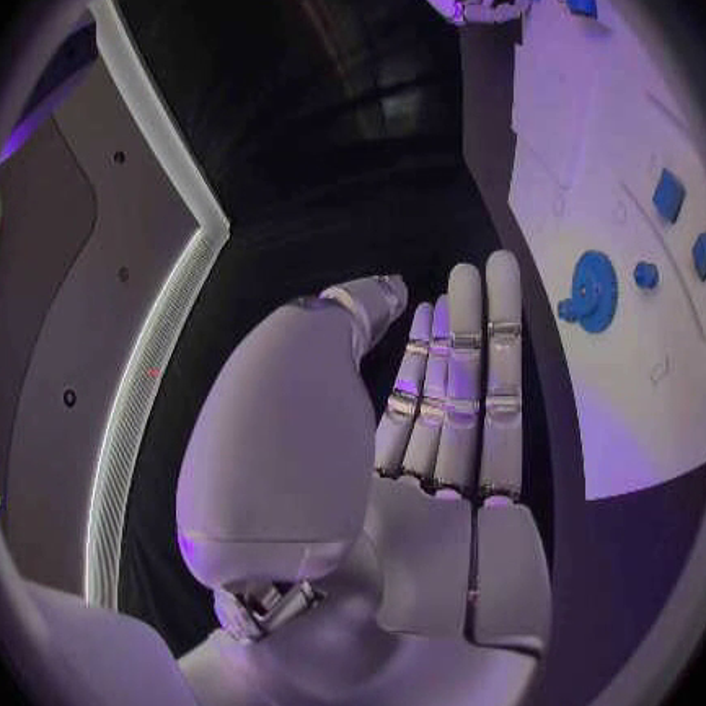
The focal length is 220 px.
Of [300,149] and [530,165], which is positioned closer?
[530,165]

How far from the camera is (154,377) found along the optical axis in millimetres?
1067

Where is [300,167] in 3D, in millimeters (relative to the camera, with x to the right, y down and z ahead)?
(-293, -832, 1061)

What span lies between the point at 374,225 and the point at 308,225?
357 millimetres

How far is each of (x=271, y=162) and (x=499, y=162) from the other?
4.030 ft

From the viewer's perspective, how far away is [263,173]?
1128 millimetres

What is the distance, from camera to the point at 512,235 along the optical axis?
1.066ft

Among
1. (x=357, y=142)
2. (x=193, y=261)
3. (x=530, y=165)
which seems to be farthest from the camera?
(x=193, y=261)

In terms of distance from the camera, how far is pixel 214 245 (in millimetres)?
1345

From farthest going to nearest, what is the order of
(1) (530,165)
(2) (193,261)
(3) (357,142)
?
(2) (193,261), (3) (357,142), (1) (530,165)

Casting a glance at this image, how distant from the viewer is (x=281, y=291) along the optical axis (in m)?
0.923

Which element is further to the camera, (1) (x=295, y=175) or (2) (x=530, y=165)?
(1) (x=295, y=175)

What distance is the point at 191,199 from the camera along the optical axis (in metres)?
1.180

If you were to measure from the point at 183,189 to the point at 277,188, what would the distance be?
741 mm

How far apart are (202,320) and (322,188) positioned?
36.06 inches

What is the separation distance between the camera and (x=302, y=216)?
1.073 meters

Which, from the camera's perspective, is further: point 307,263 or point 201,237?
point 201,237

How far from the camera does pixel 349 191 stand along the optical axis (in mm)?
993

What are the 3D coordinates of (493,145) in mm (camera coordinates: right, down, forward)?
(282, -332, 318)

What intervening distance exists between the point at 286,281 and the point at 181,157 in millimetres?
1264

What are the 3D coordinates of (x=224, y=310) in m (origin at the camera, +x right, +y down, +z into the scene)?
(-0.687, -0.179, 1.065)

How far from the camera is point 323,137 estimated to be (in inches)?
36.23

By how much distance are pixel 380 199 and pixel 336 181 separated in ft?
1.128
